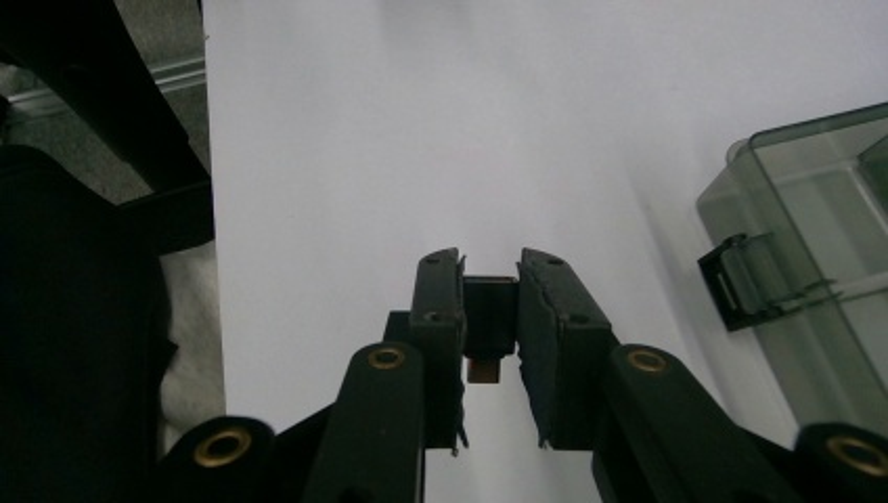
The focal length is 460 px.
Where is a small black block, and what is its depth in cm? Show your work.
Position in the image: (489, 315)
Opposite edges: (491, 277), (491, 359)
Span in pixels = 359 - 277 = 82 px
Physical span ~ 1.6 cm
Depth = focal length * physical span / span in pixels = 460 * 1.6 / 82 = 9.0 cm
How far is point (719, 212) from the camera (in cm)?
15.8
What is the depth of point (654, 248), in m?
0.171
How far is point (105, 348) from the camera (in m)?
0.210
